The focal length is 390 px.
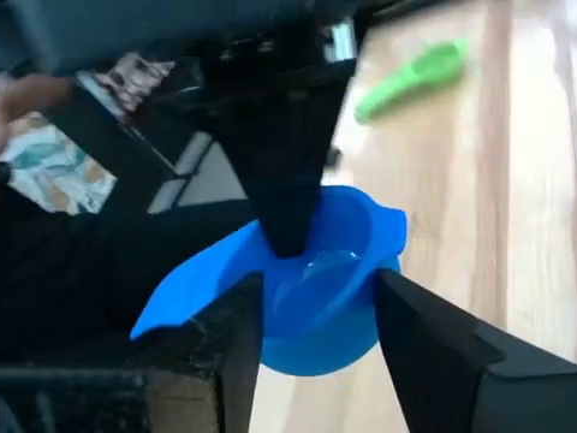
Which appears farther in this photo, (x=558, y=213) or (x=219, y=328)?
(x=558, y=213)

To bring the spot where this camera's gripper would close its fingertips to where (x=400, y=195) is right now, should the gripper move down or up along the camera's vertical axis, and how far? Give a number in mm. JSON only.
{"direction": "up", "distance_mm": 38}

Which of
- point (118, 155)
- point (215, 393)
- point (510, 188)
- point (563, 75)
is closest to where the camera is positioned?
point (215, 393)

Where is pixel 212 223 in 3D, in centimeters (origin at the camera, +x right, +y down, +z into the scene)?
(-12.8, 1.1, 64.6)

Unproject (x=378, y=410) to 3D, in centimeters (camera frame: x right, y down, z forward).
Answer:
(5.8, 12.6, 25.1)

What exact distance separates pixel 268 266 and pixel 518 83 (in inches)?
13.39

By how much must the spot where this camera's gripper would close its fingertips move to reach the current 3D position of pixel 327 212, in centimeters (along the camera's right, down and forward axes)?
(0.6, -2.1, 2.6)

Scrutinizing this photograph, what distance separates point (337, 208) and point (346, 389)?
18.5 cm

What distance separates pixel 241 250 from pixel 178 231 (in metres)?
0.53

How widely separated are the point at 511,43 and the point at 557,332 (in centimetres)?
30.4

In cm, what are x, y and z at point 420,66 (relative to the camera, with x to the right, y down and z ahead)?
(14.3, -16.3, 42.7)

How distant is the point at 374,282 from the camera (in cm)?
11.0

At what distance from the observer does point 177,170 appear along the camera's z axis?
226.3cm

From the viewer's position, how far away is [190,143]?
2.38 m

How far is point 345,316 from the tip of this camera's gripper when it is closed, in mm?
12

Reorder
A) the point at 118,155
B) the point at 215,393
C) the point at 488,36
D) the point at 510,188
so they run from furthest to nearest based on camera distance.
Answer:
1. the point at 118,155
2. the point at 488,36
3. the point at 510,188
4. the point at 215,393

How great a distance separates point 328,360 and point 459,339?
55 millimetres

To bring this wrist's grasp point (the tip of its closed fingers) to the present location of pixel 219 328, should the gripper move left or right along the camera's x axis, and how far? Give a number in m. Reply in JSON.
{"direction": "left", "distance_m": 0.020}

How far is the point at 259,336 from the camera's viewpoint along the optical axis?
0.09m

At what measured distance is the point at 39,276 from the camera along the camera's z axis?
23.30 inches

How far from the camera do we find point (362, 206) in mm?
129

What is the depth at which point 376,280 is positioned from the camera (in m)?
0.10

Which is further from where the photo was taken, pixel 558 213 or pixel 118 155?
pixel 118 155

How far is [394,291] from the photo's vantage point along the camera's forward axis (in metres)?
0.09

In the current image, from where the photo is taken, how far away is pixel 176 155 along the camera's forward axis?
7.516 ft

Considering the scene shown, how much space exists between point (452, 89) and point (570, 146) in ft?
0.46

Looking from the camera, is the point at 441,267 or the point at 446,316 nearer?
the point at 446,316
